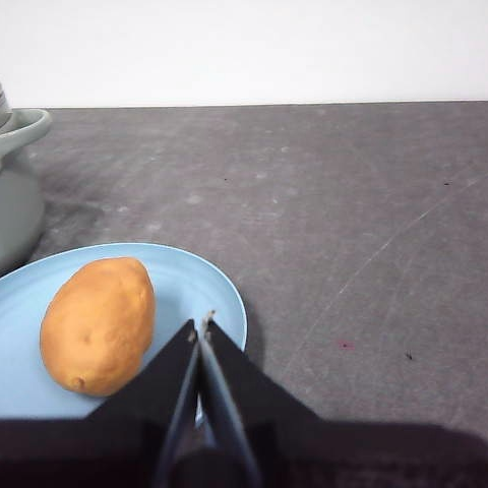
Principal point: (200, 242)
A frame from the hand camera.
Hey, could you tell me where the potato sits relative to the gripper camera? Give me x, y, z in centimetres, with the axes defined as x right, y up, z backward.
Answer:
(-5.5, -4.4, -24.7)
